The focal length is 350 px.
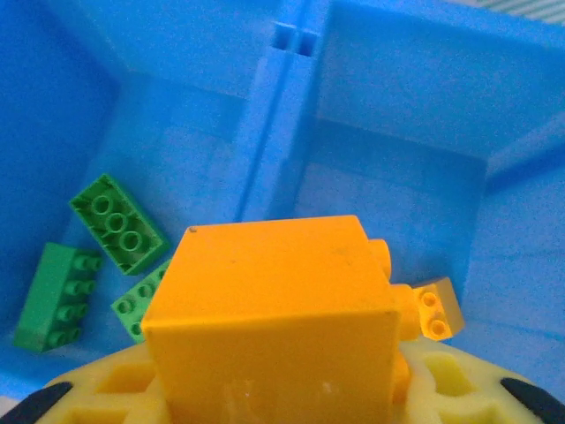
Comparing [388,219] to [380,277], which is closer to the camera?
[380,277]

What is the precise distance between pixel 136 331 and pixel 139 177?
0.108 m

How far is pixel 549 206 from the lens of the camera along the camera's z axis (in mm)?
173

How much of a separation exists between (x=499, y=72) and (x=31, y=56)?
0.790ft

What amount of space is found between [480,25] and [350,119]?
0.340 feet

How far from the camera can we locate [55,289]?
8.25 inches

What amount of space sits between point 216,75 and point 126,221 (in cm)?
11.5

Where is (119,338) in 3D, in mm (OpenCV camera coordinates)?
(-108, 85, 234)

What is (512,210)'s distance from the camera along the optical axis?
0.203m

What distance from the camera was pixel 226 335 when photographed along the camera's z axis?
0.055m

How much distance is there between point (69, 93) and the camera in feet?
0.718

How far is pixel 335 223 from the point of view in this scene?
0.082m

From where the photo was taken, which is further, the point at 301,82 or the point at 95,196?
the point at 95,196

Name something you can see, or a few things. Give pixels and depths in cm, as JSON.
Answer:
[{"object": "orange brick", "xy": [274, 309], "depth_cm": 5.5}]

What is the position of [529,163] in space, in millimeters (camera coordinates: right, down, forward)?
(146, -29, 199)

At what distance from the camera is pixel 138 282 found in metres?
0.238

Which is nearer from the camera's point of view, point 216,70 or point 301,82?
point 301,82

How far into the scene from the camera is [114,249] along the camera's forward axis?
8.90 inches
